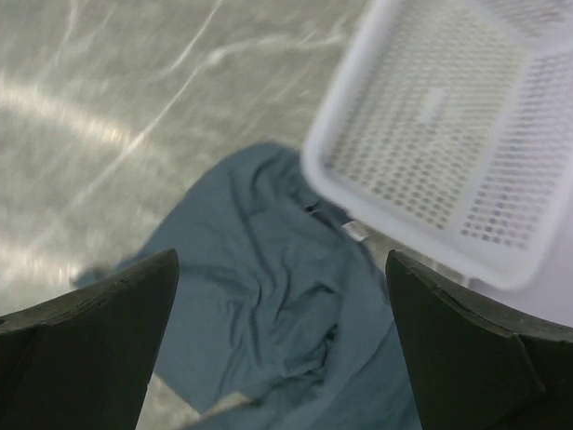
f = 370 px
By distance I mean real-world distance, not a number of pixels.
distance from point (x=185, y=285) to point (x=141, y=347) is roughly 27.9 cm
distance from point (x=18, y=354) to point (x=494, y=197) is roughly 46.2 cm
distance from point (x=388, y=23) to point (x=162, y=354) is roughly 44.6 cm
The range from the camera to point (x=185, y=285) is 38.7 cm.
In this image, the depth of point (x=388, y=23) is roughly 41.8 cm.
